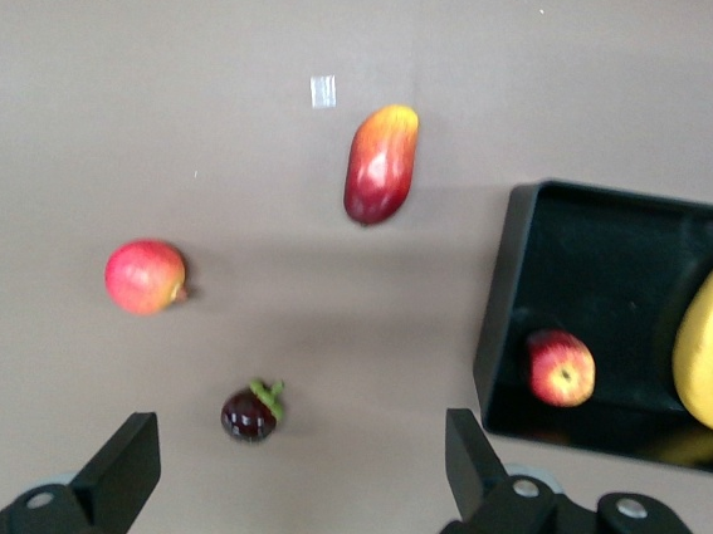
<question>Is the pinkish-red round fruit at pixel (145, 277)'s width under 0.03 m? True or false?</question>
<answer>False.</answer>
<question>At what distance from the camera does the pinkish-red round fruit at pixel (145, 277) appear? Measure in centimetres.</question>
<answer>48.5 cm.</answer>
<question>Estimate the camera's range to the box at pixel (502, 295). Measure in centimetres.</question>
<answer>46.0 cm.</answer>
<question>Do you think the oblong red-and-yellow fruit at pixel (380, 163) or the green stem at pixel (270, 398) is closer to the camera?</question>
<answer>The oblong red-and-yellow fruit.</answer>
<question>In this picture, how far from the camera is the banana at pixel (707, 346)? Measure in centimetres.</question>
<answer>48.8 cm.</answer>
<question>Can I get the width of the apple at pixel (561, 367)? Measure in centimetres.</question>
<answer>6.6 cm.</answer>
